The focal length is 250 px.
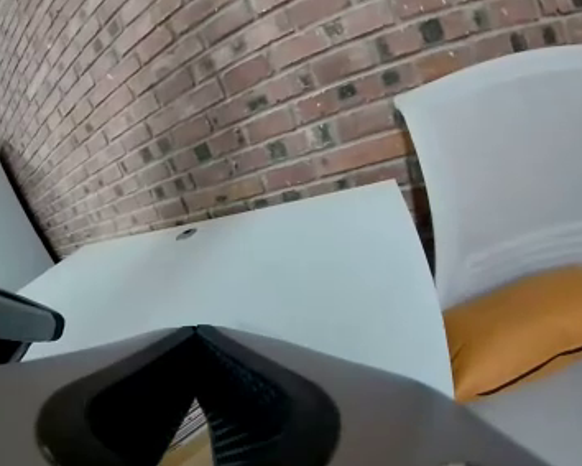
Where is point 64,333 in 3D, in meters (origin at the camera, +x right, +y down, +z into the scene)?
(-0.395, 0.206, 0.318)

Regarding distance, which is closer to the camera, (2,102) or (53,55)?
(53,55)

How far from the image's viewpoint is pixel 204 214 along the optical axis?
25.63 inches

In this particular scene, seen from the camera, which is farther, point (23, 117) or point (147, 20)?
point (23, 117)

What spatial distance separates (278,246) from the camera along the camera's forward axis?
40.6 cm

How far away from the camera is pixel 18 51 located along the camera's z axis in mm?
410

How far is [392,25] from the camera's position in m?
0.373

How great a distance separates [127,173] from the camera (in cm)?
62.7

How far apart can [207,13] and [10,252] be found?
1.377 m

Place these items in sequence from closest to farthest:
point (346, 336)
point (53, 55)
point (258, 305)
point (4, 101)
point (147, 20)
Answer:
point (346, 336)
point (258, 305)
point (147, 20)
point (53, 55)
point (4, 101)

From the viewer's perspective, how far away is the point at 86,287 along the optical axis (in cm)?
46.9

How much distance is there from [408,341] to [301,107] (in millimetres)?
434

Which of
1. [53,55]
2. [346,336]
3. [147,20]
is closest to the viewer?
[346,336]

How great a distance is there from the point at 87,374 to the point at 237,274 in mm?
319

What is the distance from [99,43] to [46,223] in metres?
1.047

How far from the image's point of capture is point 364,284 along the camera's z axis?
280 mm

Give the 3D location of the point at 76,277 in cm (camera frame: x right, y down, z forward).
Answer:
(-61.4, 15.3, 54.7)

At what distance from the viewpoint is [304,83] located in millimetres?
448

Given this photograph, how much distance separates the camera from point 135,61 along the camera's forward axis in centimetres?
44.5

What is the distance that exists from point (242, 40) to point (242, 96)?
116 millimetres

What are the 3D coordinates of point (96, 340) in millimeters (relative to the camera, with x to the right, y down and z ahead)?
(-283, 178, 289)

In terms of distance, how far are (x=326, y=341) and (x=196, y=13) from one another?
0.615 meters

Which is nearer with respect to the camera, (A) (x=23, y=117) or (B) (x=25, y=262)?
(A) (x=23, y=117)
